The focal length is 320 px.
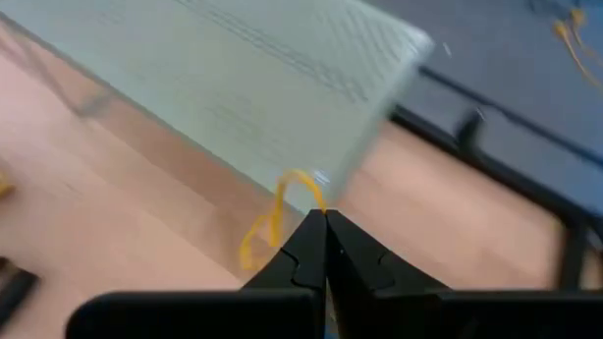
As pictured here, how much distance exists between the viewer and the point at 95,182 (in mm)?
348

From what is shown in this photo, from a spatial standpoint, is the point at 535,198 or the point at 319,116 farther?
the point at 535,198

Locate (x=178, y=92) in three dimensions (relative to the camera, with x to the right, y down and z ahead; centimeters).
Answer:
(-9.2, -5.7, 23.5)

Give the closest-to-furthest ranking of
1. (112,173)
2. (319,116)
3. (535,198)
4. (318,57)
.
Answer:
(319,116), (318,57), (112,173), (535,198)

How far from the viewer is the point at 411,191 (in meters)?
0.404

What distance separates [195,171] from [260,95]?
16.8 centimetres

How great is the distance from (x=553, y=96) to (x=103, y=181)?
1787 mm

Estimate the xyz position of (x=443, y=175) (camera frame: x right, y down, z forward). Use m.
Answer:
(0.187, 0.008, 0.423)

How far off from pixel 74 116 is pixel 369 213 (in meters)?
0.377

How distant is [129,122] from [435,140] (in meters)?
0.400

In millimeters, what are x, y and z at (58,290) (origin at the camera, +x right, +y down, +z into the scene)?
(-227, 113, 292)

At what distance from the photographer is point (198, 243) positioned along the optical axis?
13.12 inches

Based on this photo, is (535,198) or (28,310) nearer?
(28,310)

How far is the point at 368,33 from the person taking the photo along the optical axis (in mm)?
300

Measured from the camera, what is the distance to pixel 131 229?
329 millimetres

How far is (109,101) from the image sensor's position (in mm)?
401

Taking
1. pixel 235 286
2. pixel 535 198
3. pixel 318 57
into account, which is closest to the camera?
pixel 318 57

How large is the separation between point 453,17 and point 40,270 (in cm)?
193.3

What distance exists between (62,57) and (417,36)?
0.306 metres

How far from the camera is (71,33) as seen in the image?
249 millimetres

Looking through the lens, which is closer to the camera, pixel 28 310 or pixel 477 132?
pixel 28 310

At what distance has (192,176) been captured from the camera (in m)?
0.369

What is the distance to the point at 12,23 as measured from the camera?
0.250m
